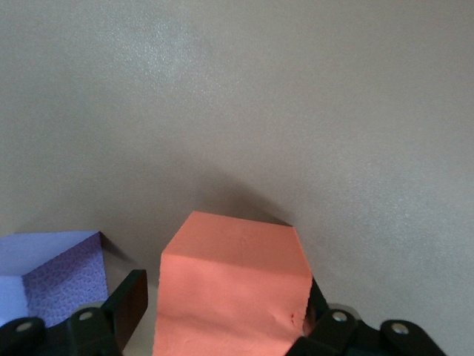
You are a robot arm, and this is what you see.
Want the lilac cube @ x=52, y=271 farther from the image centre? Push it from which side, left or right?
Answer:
right
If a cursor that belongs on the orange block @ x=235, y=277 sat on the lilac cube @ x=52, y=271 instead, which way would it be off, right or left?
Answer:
left
